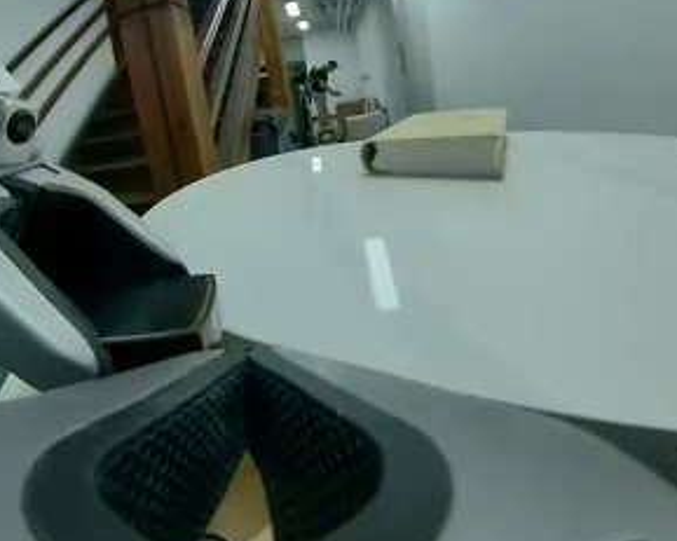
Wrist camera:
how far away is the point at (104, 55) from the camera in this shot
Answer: Around 82.2 inches
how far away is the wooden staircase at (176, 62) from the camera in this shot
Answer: Around 27.9 inches
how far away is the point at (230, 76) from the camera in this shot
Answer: Around 55.3 inches
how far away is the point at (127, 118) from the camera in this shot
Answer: Around 75.7 inches
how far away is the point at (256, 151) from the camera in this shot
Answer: Around 80.3 inches
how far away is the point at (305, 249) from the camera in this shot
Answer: Around 11.0 inches
